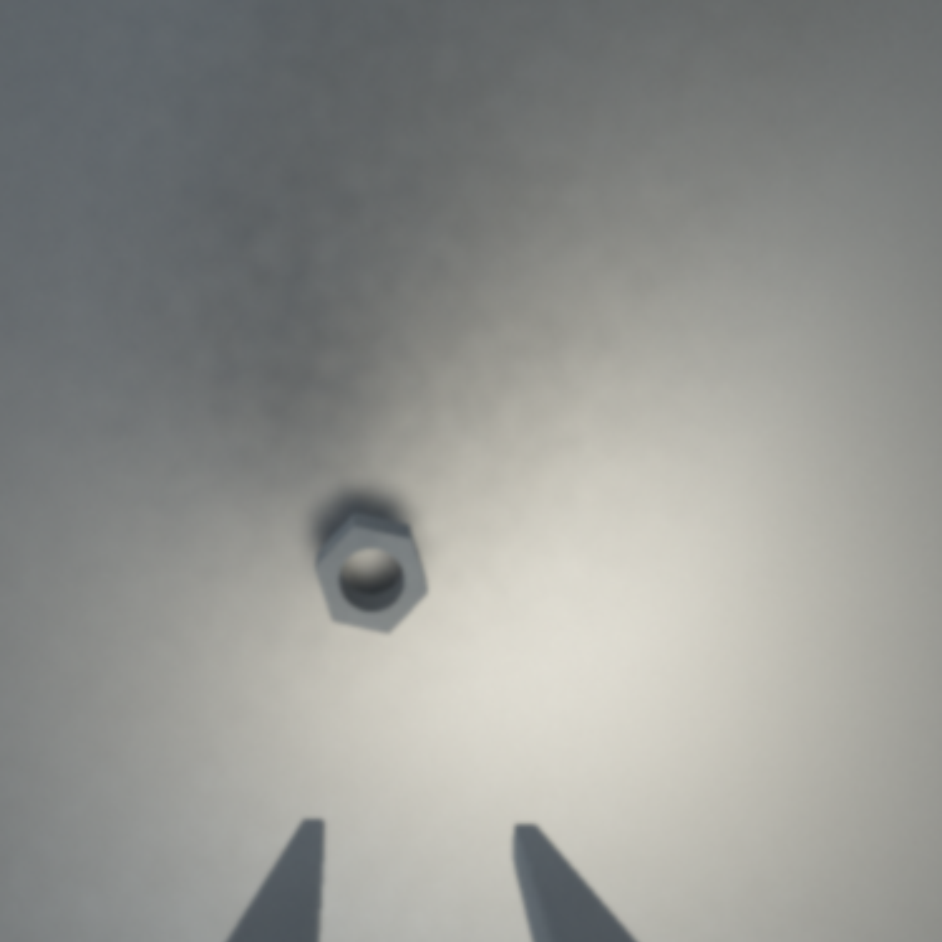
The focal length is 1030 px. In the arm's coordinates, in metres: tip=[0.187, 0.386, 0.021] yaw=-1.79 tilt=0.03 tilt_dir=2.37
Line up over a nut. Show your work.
Nut: at (361, 603)
Spot straight below the gripper: (403, 643)
Error right in the image ≈ -0.008 m
Error up in the image ≈ 0.010 m
Image right, in the arm's axes = (cos(yaw), sin(yaw)) = (cos(-1.79), sin(-1.79)) = (-0.217, -0.976)
Image up, in the arm's axes = (-sin(yaw), cos(yaw)) = (0.976, -0.217)
Move = error right × image right + error up × image up = -0.008 × (-0.217, -0.976) + 0.010 × (0.976, -0.217) = (0.011, 0.006) m
New position = tip + move = (0.187, 0.386) + (0.011, 0.006) = (0.198, 0.392) m
Distance to move = √(0.011² + 0.006²) = 0.013 m
Lined up already (within 0.02 m)? 0.013 < 0.02, so yes
